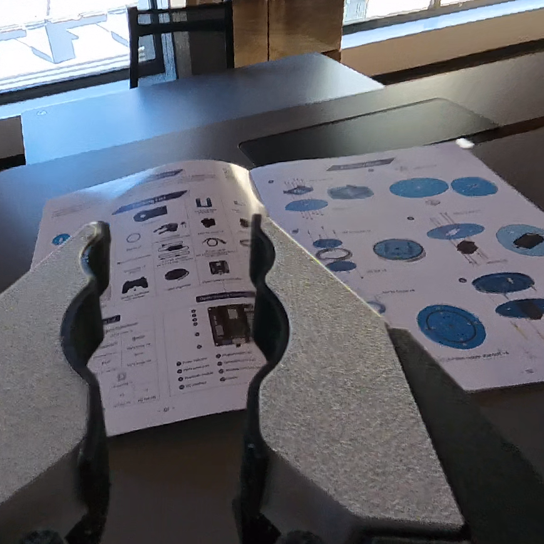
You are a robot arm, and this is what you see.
**Question:** Relative to the camera, is the open printed booklet at (x=362, y=273) nearer than the spot at pixel (x=218, y=403)? True or false?
**Answer:** false

**Question:** distance camera the spot at pixel (x=112, y=17)
Use metres. Reply in plain English.
**Answer:** The z-distance from the camera to the spot at pixel (x=112, y=17) is 3.125 m.

**Question:** Can you tell me whether the spot at pixel (x=471, y=42) or the spot at pixel (x=225, y=342) is closer to the camera? Reply in plain English.
**Answer:** Of the spot at pixel (x=225, y=342) and the spot at pixel (x=471, y=42), the one nearer the lens is the spot at pixel (x=225, y=342).

**Question:** how much farther is the spot at pixel (x=208, y=352) compared to the spot at pixel (x=81, y=502)
Use metres. Reply in plain English.
**Answer:** The additional distance from the camera to the spot at pixel (x=208, y=352), beyond the spot at pixel (x=81, y=502), is 0.231 m.

